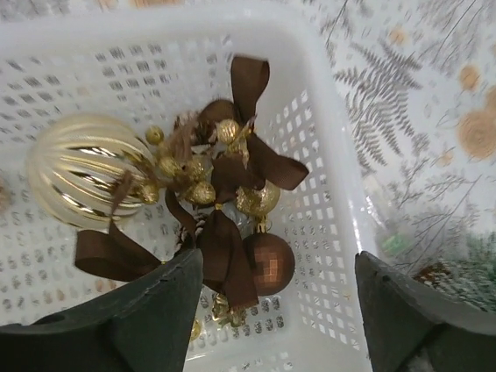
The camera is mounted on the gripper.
(1) Which side of the basket at 138,66 would you tap to send it away from the middle of the picture, right or left?
Solution: Right.
(2) If the image were flipped top to bottom before planning, on which side, left or right, would the basket at 138,66 appear?
Solution: Left.
